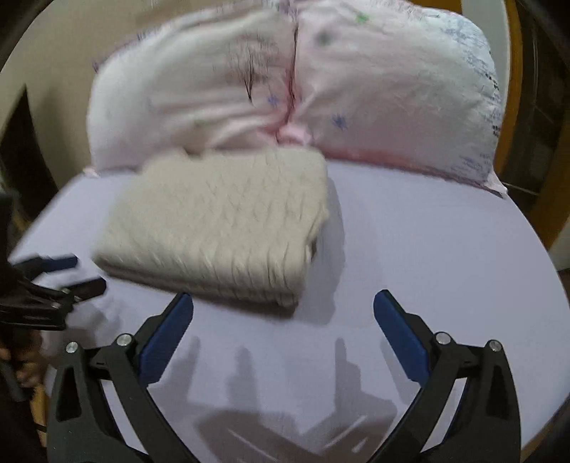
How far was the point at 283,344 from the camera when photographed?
15.3 cm

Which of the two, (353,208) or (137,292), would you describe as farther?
(353,208)

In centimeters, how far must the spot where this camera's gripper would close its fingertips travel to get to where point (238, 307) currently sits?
6.6

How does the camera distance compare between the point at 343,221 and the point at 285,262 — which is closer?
the point at 285,262

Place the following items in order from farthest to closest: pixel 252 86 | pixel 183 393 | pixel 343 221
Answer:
pixel 252 86
pixel 343 221
pixel 183 393

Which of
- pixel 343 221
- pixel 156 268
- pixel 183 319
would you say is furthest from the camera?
pixel 343 221

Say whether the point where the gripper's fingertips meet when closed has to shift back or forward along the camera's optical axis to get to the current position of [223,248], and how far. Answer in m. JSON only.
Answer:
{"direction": "forward", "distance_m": 0.037}

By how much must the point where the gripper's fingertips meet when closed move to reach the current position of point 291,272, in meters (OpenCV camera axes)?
(0.006, -0.011, 0.018)

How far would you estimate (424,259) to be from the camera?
199mm

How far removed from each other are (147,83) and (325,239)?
16.15 inches

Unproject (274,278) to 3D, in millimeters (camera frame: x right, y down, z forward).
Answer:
(-4, 31, 151)

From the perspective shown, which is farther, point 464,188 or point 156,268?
point 464,188

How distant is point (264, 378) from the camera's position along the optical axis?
134 mm

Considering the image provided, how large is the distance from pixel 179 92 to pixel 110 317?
0.36m

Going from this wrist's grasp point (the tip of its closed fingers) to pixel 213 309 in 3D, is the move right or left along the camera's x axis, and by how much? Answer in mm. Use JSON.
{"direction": "left", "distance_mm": 59}

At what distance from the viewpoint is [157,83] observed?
27.5 centimetres

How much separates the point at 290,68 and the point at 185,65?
0.610 ft

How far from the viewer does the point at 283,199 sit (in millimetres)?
201

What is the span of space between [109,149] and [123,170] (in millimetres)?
64

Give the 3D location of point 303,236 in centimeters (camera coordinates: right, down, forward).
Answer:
(1.7, 0.2, 16.3)

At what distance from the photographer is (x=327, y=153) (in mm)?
347

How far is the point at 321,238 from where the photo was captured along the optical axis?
0.23m

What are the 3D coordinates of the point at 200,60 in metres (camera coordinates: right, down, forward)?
(-0.137, -0.295, 0.265)

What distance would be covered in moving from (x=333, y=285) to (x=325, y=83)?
0.29m

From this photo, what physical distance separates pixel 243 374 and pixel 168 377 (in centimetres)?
6.3

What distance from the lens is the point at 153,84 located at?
276 mm

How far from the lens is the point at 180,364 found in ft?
0.46
